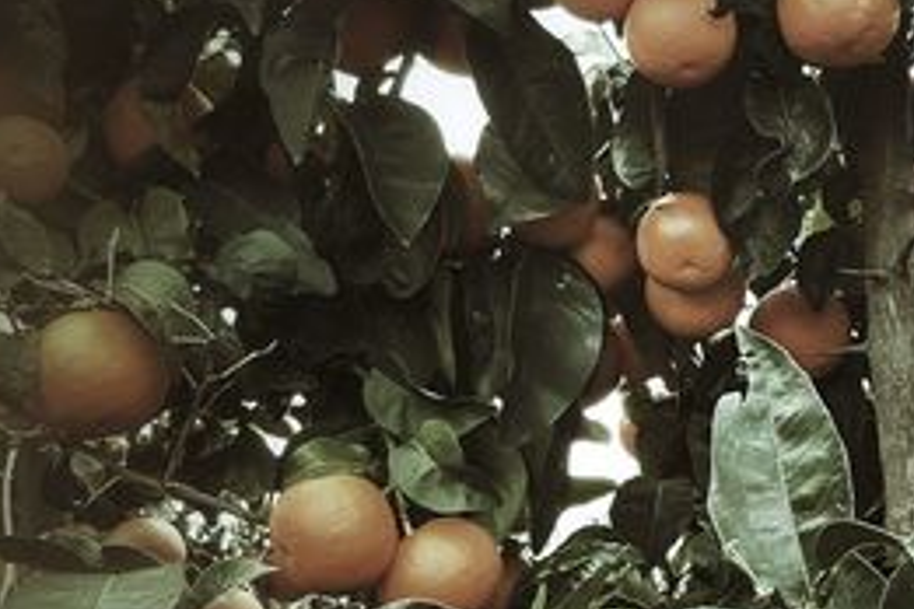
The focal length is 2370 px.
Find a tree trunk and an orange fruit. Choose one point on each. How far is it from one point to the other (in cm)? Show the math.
Tree trunk: pixel (894, 299), depth ≈ 136.2 cm
Orange fruit: pixel (99, 372), depth ≈ 127.6 cm
Gap in the image plane ≈ 43.3 cm
Depth gap = 136.2 - 127.6 = 8.6 cm
Straight-line distance = √(gap in the image plane² + depth gap²) = √(43.3² + 8.6²) = 44.1 cm
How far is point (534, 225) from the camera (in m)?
1.396
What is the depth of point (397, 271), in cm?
136.2
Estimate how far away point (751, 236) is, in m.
1.387
